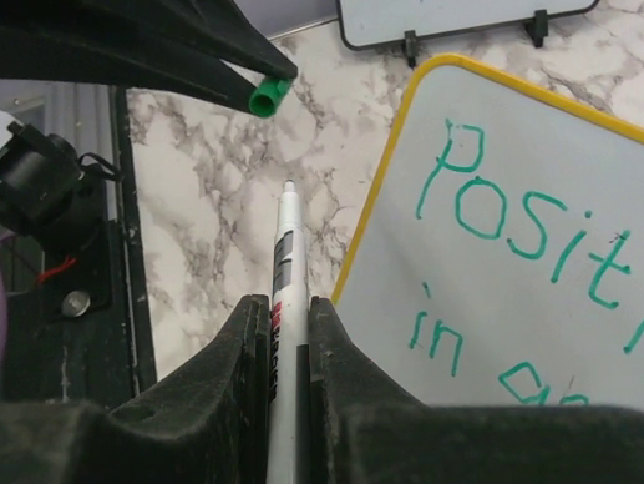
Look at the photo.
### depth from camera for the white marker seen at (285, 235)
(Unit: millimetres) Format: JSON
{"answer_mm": 169}

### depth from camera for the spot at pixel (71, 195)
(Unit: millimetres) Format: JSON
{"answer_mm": 525}

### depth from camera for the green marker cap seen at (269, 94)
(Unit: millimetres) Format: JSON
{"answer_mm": 207}

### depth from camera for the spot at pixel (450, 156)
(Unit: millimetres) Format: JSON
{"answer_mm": 310}

